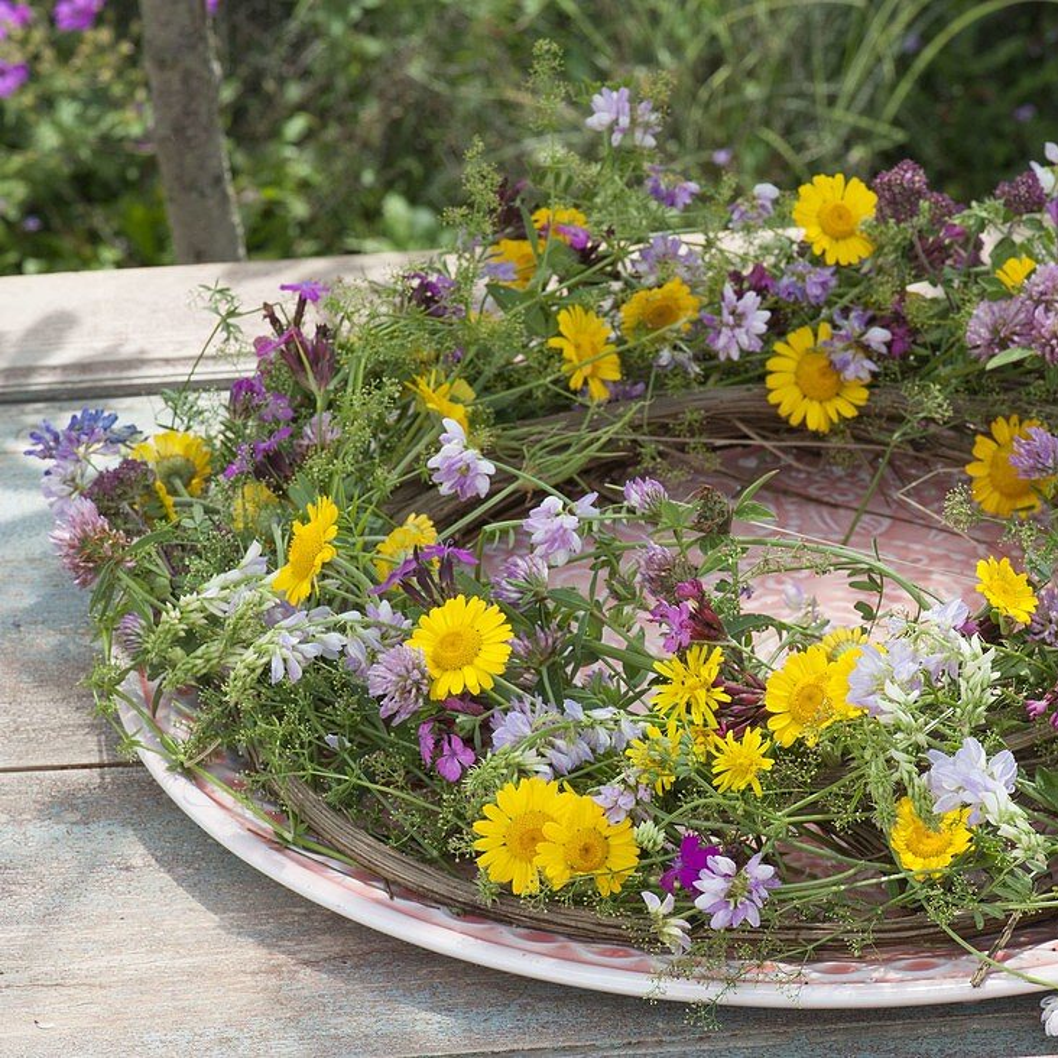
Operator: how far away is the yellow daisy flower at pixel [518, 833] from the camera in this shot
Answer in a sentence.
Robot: The distance from the camera to the yellow daisy flower at pixel [518, 833] is 83.4 cm.
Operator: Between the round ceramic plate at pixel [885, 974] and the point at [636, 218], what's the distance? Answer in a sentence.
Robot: From the round ceramic plate at pixel [885, 974] to the point at [636, 218] it is 35.6 cm.
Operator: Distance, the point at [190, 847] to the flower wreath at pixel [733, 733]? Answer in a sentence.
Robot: The direct distance between the point at [190, 847] and the flower wreath at pixel [733, 733] works out to 20.4 cm.
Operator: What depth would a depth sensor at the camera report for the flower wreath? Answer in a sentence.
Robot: The depth at the flower wreath is 86.2 cm.
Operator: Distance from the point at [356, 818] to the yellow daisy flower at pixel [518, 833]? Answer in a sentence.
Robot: Going straight from the yellow daisy flower at pixel [518, 833] to the point at [356, 818] covers 8.5 cm.
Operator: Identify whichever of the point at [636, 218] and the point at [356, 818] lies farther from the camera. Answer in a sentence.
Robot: Of the pair the point at [636, 218] and the point at [356, 818], the one farther out is the point at [636, 218].
